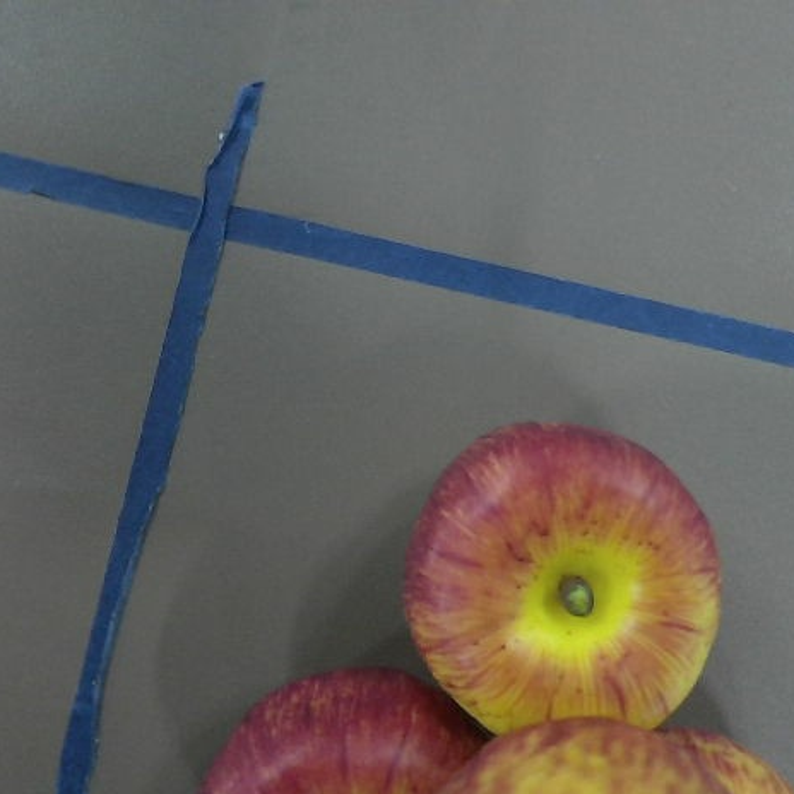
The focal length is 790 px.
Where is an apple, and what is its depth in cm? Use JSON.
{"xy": [562, 568], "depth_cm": 16.3}
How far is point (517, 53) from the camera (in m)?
0.226
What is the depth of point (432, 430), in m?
0.220
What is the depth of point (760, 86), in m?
0.229
